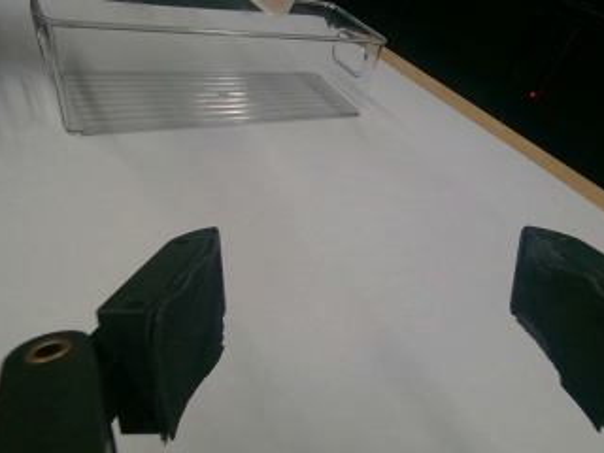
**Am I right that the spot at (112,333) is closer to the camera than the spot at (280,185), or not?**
Yes.

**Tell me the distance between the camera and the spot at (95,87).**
Around 0.33 metres.

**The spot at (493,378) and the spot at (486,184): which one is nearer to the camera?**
The spot at (493,378).

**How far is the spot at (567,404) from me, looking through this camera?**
Around 0.20 metres.

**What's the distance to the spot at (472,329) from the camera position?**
Around 0.22 metres.

